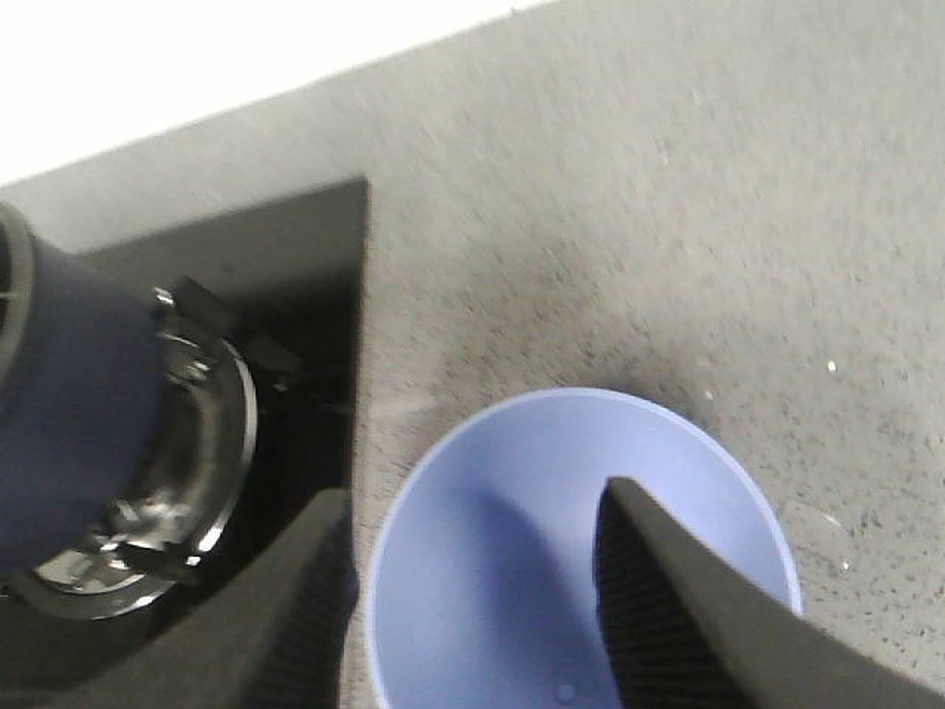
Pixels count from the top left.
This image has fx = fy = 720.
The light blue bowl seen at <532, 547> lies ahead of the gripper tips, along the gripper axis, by 16 cm.
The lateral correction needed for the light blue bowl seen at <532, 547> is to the right.
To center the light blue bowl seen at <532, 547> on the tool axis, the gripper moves 3 cm to the right and 12 cm down.
